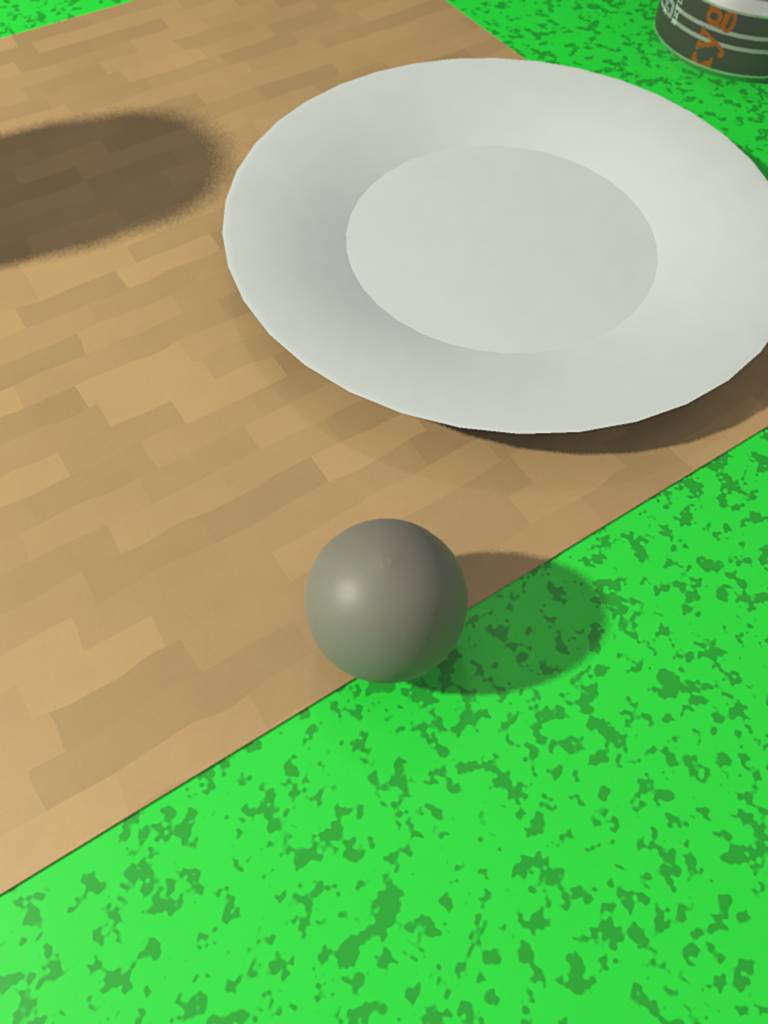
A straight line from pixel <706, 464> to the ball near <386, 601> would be 0.13m long.
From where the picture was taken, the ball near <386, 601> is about 0.18m away.
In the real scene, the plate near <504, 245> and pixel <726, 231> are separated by 0.08m, point to point.
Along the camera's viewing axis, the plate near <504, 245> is 0.30m out.
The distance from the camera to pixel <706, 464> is 0.26m.
